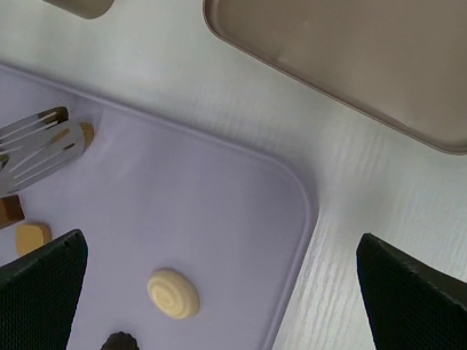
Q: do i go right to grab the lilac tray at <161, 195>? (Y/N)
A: N
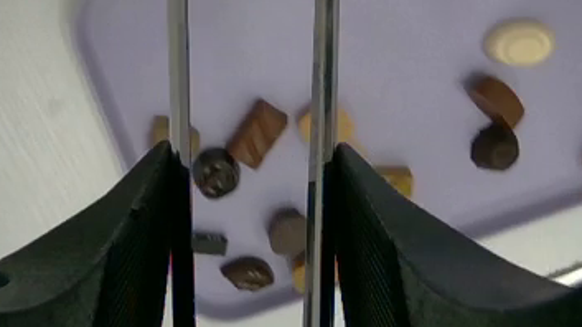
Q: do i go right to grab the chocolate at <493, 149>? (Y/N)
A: Y
